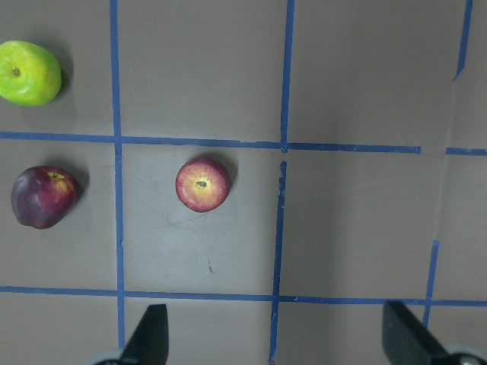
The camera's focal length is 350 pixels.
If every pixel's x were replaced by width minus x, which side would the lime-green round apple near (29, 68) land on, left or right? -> right
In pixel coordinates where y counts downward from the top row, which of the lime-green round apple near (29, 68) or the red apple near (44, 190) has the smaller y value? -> the lime-green round apple
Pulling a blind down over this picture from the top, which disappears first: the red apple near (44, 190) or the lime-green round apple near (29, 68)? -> the lime-green round apple
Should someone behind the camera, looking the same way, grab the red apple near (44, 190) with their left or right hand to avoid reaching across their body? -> left
